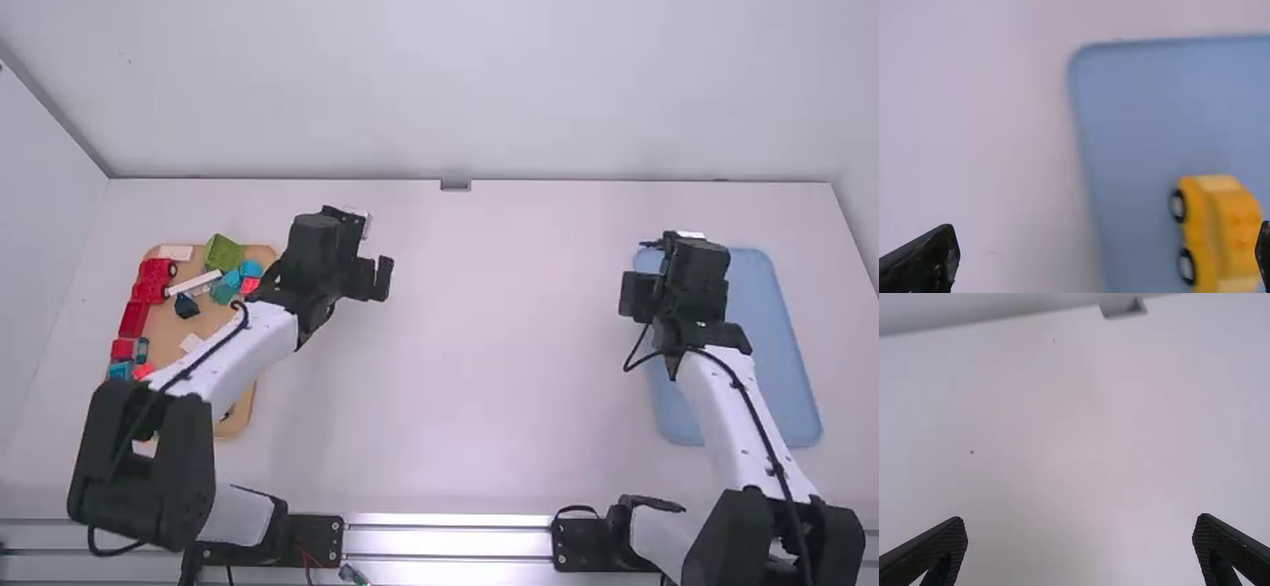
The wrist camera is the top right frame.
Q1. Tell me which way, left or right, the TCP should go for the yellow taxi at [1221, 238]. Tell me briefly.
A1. Right, no doubt.

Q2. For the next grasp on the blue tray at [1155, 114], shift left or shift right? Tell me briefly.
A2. Looks like right.

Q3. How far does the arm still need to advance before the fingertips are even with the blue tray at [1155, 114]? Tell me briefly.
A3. Approximately 20.5 centimeters.

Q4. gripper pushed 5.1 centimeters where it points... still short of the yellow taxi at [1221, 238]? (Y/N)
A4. Y.

